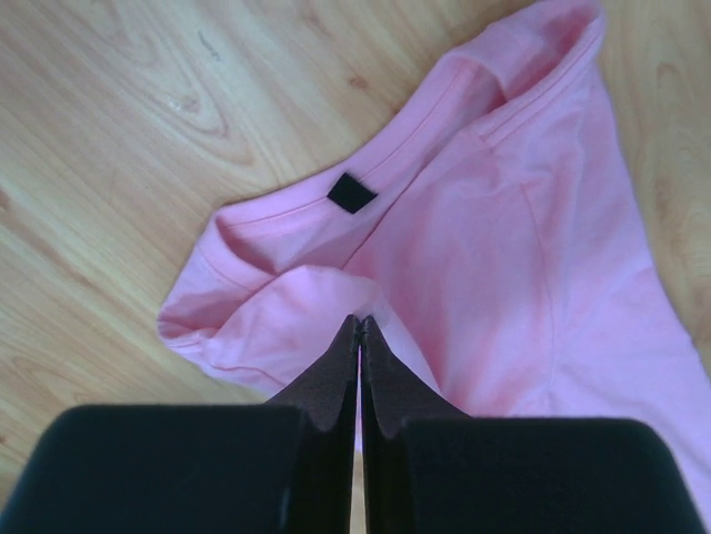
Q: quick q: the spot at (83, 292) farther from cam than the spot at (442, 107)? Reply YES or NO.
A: YES
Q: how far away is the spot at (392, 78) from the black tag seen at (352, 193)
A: 0.056 metres
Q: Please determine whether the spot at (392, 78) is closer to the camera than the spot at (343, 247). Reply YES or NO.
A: YES
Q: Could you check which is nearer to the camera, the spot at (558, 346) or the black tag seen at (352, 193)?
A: the black tag seen at (352, 193)
